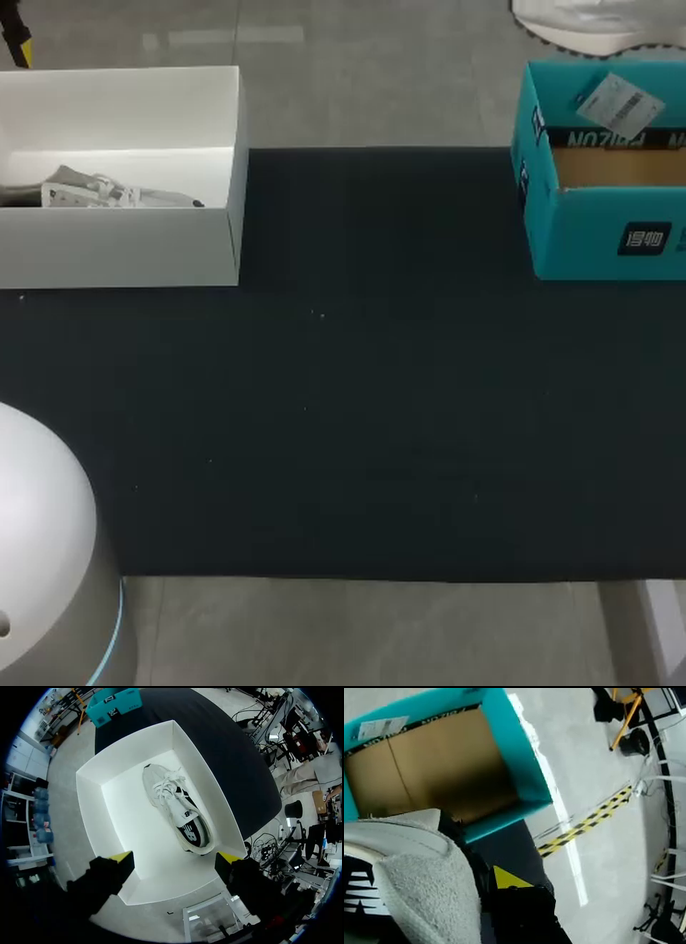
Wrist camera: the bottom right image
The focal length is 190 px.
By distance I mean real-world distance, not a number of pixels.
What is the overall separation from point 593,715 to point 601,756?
0.397m

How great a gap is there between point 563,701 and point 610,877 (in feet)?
5.681

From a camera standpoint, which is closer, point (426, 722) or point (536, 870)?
point (426, 722)

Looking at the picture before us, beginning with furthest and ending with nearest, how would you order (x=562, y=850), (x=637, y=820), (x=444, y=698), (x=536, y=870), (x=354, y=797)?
(x=637, y=820) > (x=562, y=850) > (x=536, y=870) > (x=354, y=797) > (x=444, y=698)

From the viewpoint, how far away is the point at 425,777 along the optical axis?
16.36 inches

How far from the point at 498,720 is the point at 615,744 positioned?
65.75 inches

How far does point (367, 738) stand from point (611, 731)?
203.5 cm

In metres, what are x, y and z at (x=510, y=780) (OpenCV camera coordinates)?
(-0.011, -0.090, 0.492)

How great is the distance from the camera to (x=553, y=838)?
4.839ft

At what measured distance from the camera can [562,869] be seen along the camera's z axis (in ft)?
5.029

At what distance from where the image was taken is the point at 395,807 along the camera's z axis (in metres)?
0.392

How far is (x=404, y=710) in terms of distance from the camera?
0.949 feet

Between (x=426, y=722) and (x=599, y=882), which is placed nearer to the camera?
(x=426, y=722)

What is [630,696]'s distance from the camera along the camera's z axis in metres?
1.622

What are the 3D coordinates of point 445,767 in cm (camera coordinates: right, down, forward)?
(-16.3, -11.5, 43.2)

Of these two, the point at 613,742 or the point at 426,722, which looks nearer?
the point at 426,722

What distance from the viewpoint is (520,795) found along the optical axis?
0.487 metres

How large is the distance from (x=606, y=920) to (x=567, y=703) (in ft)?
7.565

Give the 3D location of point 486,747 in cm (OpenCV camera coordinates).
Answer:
(-6.8, -17.2, 46.4)

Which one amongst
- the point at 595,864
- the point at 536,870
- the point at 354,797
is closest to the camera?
the point at 354,797

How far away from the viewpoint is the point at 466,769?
451mm

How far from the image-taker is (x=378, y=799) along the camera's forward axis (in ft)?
1.227

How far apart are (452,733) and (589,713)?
1.622 metres
